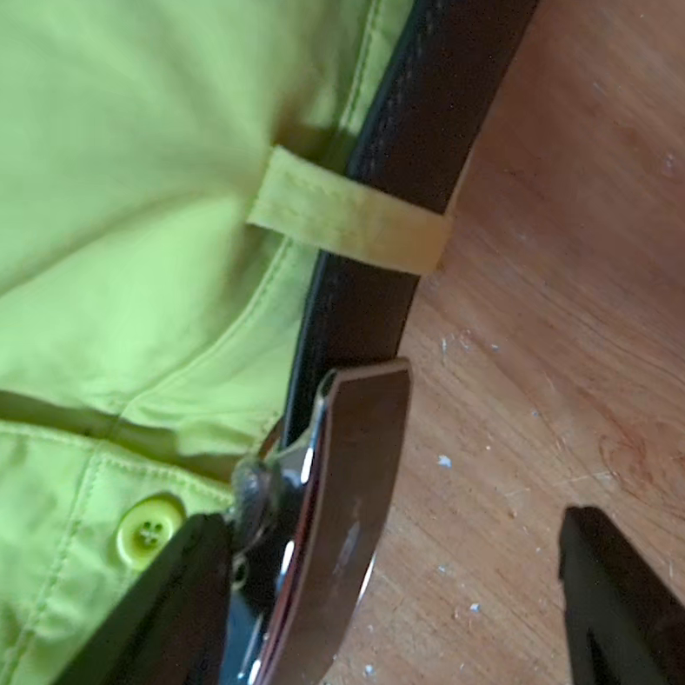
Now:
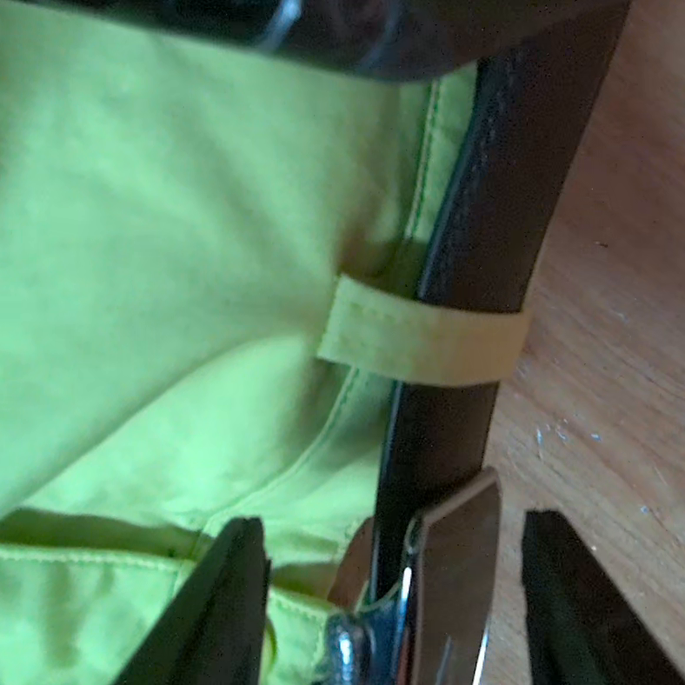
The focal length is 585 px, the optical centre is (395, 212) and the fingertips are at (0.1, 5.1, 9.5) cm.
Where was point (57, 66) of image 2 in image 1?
out of view
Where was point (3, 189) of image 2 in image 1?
out of view
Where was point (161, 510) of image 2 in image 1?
[79, 391]
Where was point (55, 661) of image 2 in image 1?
out of view
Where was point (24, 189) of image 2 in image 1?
out of view
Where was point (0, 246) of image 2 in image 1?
out of view
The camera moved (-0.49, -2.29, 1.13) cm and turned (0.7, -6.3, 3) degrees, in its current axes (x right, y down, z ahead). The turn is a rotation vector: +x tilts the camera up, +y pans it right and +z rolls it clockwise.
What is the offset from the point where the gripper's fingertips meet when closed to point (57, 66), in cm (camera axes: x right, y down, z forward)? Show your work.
Same point in image 1: out of view, so can't triangulate
Estimated depth ~ 8.9 cm
Right of the camera = (x - centre x) * depth / focal length = (57 - 395) * 8.9 / 585 = -5.1 cm
Down from the camera = (y - centre y) * depth / focal length = (66 - 212) * 8.9 / 585 = -2.2 cm
Offset = (right, down, depth) - fingertips = (-5.1, -2.2, 8.9) - (0.1, 5.1, 9.5) = (-5.2, -7.3, -0.6) cm
Is that point where the fingertips would close? no
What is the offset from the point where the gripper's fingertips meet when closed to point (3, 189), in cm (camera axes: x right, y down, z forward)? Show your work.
Same point in image 1: out of view, so can't triangulate
Estimated depth ~ 9.4 cm
Right of the camera = (x - centre x) * depth / focal length = (3 - 395) * 9.4 / 585 = -6.3 cm
Down from the camera = (y - centre y) * depth / focal length = (189 - 212) * 9.4 / 585 = -0.4 cm
Offset = (right, down, depth) - fingertips = (-6.3, -0.4, 9.4) - (0.1, 5.1, 9.5) = (-6.4, -5.5, -0.1) cm
Is that point where the fingertips would close? no
